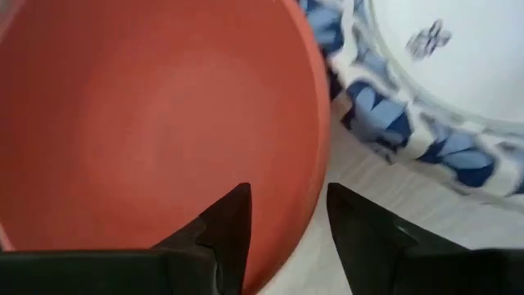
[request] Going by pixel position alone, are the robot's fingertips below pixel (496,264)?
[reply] No.
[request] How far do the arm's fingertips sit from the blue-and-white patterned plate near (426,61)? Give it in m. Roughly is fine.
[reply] 0.10 m.
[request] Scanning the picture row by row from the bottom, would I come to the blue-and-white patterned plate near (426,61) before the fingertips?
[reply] No.
